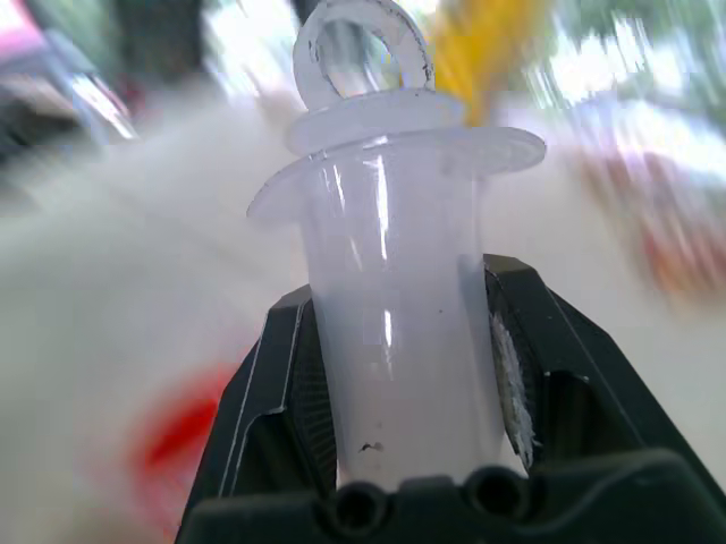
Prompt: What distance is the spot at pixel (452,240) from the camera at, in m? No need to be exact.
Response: 0.08 m.

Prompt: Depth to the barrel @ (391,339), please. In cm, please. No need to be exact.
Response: 8 cm.

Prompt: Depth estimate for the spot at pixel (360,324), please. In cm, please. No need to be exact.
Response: 8 cm.

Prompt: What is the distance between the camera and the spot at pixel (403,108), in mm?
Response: 81 mm.

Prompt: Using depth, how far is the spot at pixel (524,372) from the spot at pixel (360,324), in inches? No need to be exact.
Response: 1 in.

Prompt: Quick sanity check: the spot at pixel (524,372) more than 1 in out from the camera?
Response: Yes.

